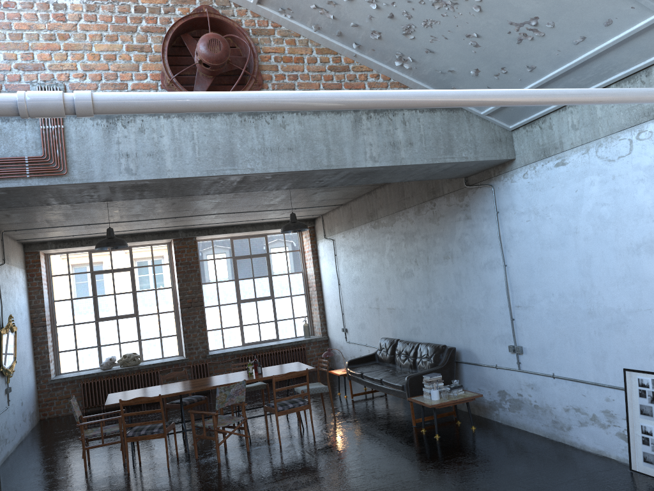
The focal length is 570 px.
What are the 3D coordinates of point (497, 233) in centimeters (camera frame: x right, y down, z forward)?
(223, -15, 738)

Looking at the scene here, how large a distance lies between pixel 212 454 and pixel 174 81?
5131 mm

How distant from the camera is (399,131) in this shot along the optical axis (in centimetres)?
649

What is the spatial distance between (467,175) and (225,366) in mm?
8392

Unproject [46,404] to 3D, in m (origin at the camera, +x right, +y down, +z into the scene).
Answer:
(-6.19, 3.50, 12.49)

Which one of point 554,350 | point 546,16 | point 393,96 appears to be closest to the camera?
point 393,96

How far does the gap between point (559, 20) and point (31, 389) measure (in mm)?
11852

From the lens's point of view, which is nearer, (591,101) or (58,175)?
(591,101)

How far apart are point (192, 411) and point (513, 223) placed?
197 inches

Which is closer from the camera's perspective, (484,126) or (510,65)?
(510,65)

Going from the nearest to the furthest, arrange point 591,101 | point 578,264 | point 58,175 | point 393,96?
point 393,96 < point 591,101 < point 58,175 < point 578,264

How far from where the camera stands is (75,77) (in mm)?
5538

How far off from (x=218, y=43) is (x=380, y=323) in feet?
23.2

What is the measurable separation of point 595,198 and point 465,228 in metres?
2.46

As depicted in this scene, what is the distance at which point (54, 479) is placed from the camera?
25.4 ft

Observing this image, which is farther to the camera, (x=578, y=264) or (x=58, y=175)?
(x=578, y=264)

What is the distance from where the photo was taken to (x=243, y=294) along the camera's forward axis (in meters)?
14.9

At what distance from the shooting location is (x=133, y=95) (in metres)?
2.48

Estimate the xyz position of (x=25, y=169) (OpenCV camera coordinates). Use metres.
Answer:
(-2.78, -0.70, 5.22)

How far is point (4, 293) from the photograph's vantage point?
10349mm

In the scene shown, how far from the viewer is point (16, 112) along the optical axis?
2.34m

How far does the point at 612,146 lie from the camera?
5.57m

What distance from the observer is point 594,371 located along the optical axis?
6.07 meters
